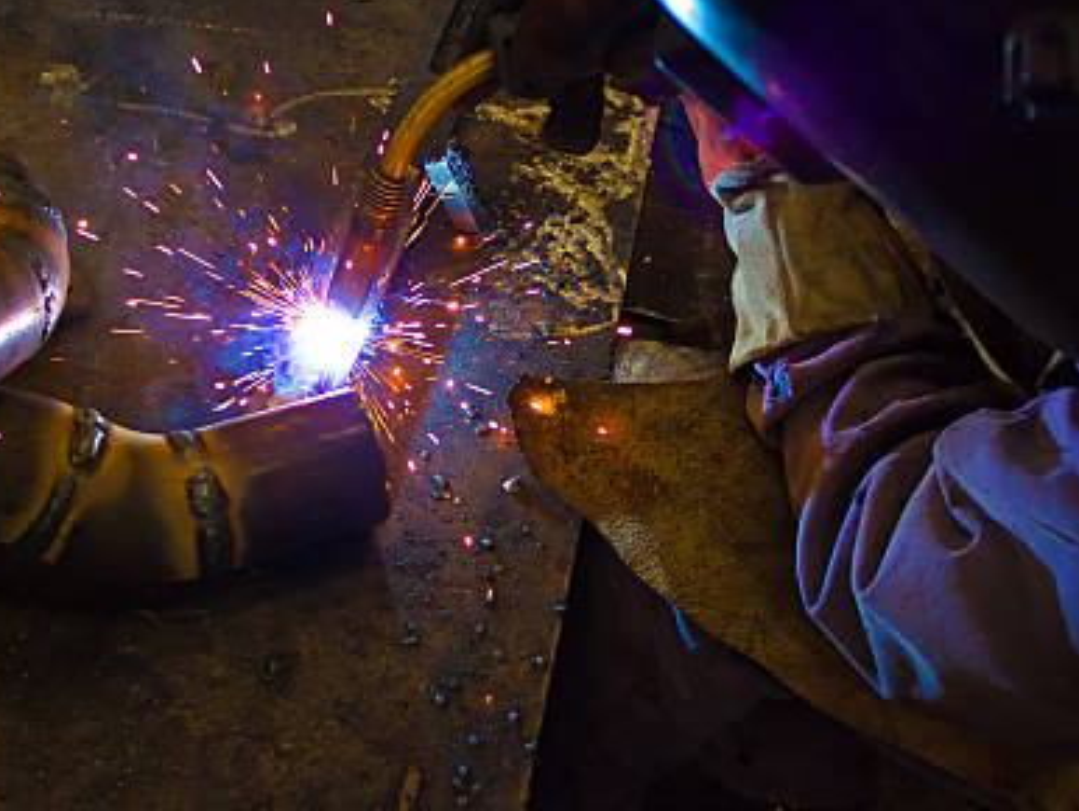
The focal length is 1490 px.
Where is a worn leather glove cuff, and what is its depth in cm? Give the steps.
Position in the image: (809, 261)
Edge pixels: (714, 194), (926, 303)
Size in the image = √((926 - 714)² + (303 - 194)²) = 238 px
Actual size ≈ 9.5 cm
Distance = focal length × actual size / size in the image = 1490 × 9.5 / 238 = 59.5 cm
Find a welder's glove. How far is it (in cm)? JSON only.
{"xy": [568, 15], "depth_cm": 57.9}
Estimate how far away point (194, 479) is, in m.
0.649
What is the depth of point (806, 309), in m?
0.578
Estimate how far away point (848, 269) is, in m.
0.585
